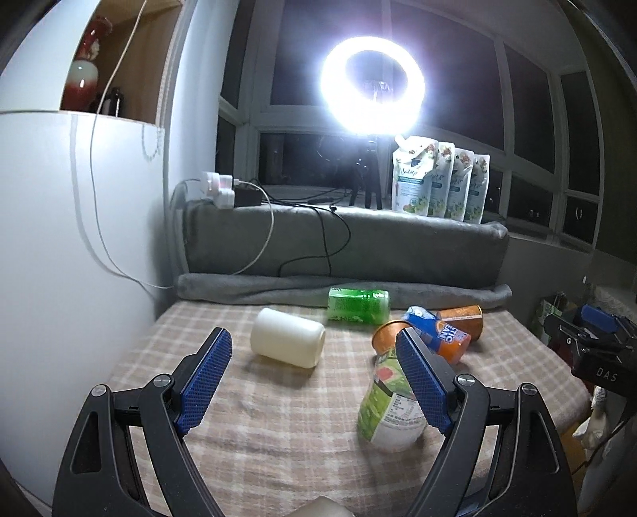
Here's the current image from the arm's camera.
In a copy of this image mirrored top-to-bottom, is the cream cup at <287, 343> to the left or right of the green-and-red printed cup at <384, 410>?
Left
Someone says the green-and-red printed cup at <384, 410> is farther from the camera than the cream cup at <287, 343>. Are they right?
No
